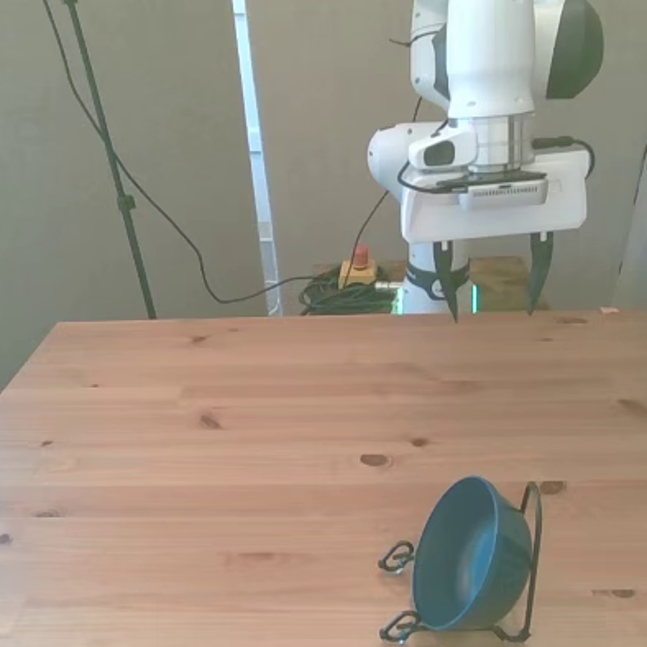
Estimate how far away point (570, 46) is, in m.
0.665
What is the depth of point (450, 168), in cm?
65.5
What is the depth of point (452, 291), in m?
0.735
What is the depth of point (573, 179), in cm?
67.1
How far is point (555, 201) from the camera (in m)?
0.682
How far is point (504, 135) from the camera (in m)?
0.630
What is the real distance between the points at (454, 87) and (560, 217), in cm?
17.7
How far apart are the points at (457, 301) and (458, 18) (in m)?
0.287
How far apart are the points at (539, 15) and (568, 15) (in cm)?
3.0
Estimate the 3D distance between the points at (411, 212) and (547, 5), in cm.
26.0
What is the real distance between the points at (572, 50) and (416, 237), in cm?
24.7
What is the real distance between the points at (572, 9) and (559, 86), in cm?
7.4
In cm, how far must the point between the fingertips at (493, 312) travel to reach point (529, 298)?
4.4
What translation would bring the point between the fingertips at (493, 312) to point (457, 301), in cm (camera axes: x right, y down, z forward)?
-4.6, -1.2, -1.7
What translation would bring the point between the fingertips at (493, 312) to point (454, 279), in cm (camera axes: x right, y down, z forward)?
-5.1, -3.5, -2.8
